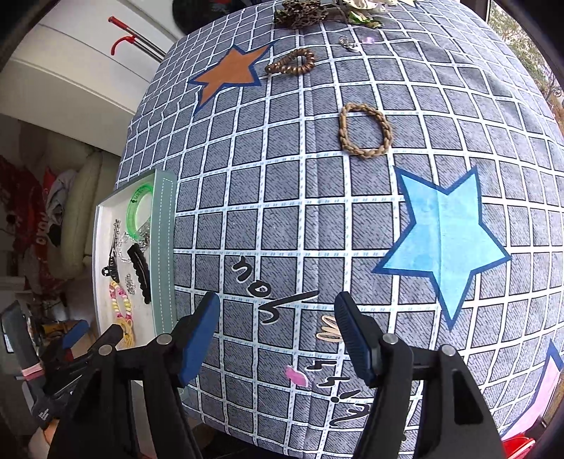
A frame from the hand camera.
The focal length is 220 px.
Report the depth value at the tray located at [164, 247].
0.225 m.
From the camera's point of view, is the surface at [340, 76] or the surface at [397, 300] farther away?
The surface at [340, 76].
Which is farther out, the grid tablecloth located at [317, 212] or the surface at [150, 85]?
The surface at [150, 85].
Looking at this photo, what's the depth of the small beige clip located at [328, 332]?
0.164 m.
Estimate the distance between the camera and the surface at [357, 291].
0.160 m.
Tell me the depth offset from the surface at [386, 340] to the surface at [240, 422].
0.117 m.
